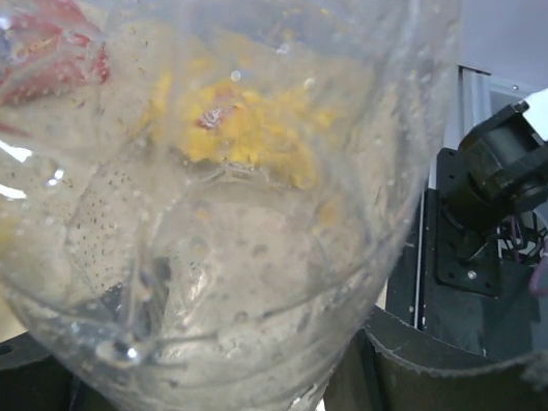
- What's the range from the camera to pixel x=505, y=50? Answer in centimetres. Leave out the unit.
= 61.1
- Between pixel x=483, y=51 and pixel x=542, y=104, which is further from where the shot was taken?
= pixel x=483, y=51
- What's the distance to pixel x=21, y=356 from the camera position? Answer in centimetres. Leave out the unit.
= 6.6
- What is the depth value of pixel x=512, y=272? Answer in centimetres. Leave out the unit.
= 45.7
